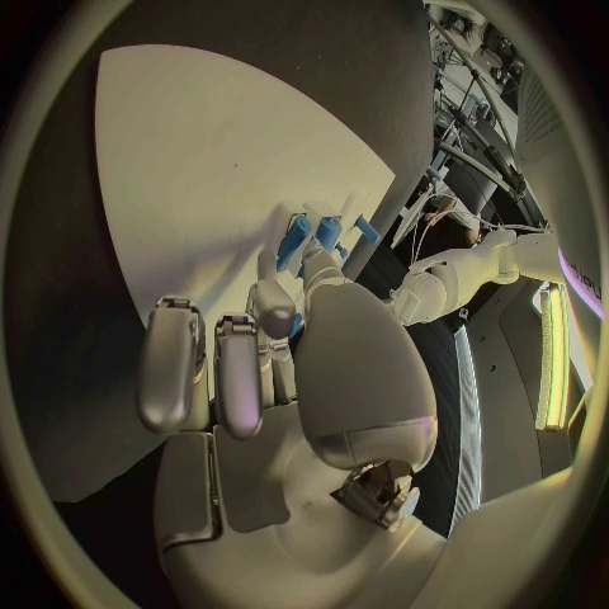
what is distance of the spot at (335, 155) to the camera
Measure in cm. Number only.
12.8
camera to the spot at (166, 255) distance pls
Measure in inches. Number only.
3.1
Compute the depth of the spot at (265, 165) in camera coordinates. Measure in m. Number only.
0.091
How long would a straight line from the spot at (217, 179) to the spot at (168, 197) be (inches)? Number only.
1.1
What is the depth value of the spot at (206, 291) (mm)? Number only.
121
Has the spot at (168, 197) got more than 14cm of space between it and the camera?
no
